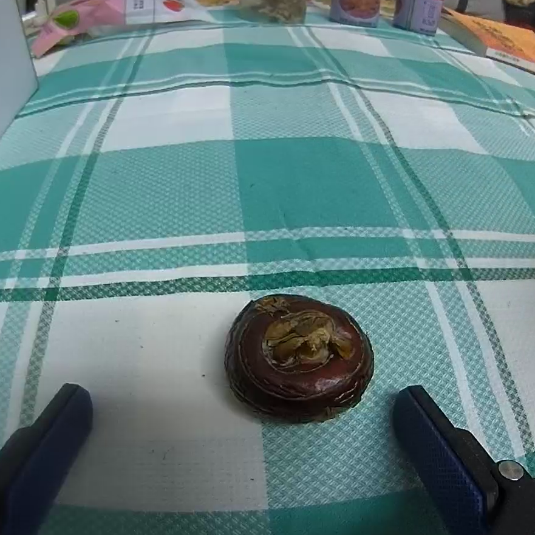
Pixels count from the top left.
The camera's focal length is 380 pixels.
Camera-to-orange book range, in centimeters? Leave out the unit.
35.9
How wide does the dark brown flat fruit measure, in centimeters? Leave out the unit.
4.3
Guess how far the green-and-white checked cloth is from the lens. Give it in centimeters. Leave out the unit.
16.5
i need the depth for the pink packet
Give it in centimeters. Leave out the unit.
32.4
